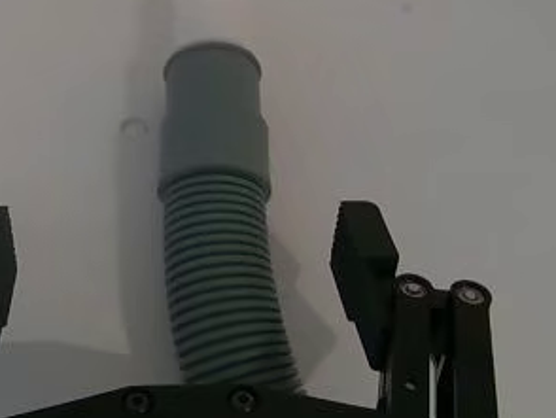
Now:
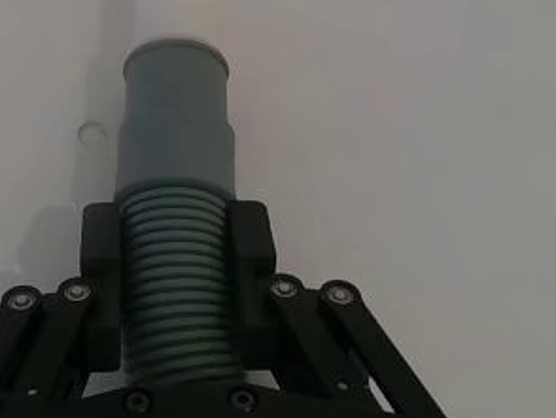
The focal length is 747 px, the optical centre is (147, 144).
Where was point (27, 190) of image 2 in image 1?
[71, 181]
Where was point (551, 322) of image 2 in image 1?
out of view
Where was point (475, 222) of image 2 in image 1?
[491, 219]
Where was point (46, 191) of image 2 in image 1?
[89, 183]
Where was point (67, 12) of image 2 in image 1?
[107, 16]
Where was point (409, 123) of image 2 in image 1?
[429, 126]
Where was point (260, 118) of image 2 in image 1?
[288, 118]
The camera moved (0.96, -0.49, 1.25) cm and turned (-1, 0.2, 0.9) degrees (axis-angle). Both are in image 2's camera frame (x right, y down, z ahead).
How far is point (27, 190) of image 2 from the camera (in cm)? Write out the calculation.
Match in image 1: (71, 181)
Lens distortion: small
Without the rotation = (71, 181) rotated by (1, -0.2, -0.9) degrees = (69, 169)
Parallax in x = 69 - 27 = 42 px
Pixels from centre = 69 - 147 = -78 px
Depth = (focal length * move right - pixels from centre * move ahead) / parallax = (747 * 0.96 - (-78) * 1.25) / 42 = (717.12 - (-97.5)) / 42 = 814.62 / 42 = 19.4 cm
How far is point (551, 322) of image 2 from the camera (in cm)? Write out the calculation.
Match in image 1: out of view, so can't triangulate
Estimated depth ≈ 18.7 cm
